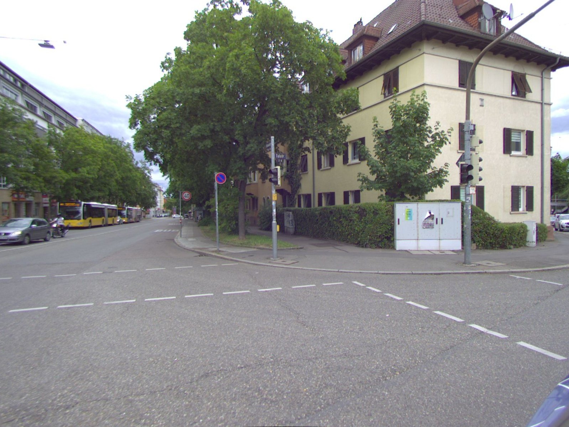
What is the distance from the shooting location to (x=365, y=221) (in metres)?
13.4

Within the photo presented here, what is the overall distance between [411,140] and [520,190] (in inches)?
353

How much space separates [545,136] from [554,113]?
4.93 ft

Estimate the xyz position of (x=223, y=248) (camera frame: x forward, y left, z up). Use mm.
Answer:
(14571, 2520, -1375)

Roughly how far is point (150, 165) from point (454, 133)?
1452 centimetres

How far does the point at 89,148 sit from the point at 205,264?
150 ft

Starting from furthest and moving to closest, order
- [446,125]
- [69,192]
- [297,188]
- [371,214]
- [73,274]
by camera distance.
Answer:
[69,192] → [297,188] → [446,125] → [371,214] → [73,274]

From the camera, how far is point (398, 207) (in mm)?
12817

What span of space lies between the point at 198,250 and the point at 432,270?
356 inches

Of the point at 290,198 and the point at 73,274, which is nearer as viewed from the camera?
the point at 73,274

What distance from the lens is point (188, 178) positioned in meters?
31.3

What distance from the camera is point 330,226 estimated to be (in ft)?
56.3

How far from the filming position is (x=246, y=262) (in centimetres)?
1139

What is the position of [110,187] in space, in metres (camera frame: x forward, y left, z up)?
(58.16, 28.65, 4.10)

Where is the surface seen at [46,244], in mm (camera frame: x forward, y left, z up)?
(19786, 13250, -1650)

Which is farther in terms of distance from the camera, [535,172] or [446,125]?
[535,172]

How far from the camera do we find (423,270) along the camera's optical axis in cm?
915

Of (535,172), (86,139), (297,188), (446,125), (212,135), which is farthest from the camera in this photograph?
(86,139)

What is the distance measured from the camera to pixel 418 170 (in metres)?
13.8

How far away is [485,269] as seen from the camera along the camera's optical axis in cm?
913

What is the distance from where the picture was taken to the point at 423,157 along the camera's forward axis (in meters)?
13.4

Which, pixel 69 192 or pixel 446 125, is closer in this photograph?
pixel 446 125

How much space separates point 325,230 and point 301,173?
417 inches
